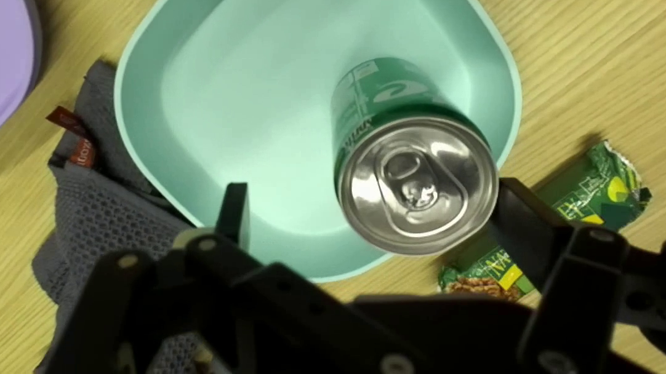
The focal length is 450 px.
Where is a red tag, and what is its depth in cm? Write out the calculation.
Location: (61, 117)
Edges: (57, 106), (90, 167)
Size in pixels = sqrt((90 - 57)**2 + (167 - 106)**2) = 69 px
Physical size ~ 4.0 cm
Distance from the camera = focal length * physical size / size in pixels = 450 * 4.0 / 69 = 26.1 cm
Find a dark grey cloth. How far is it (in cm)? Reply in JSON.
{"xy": [112, 218], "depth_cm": 26.1}
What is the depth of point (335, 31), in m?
0.241
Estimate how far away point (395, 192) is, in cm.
15.6
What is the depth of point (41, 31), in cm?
25.4
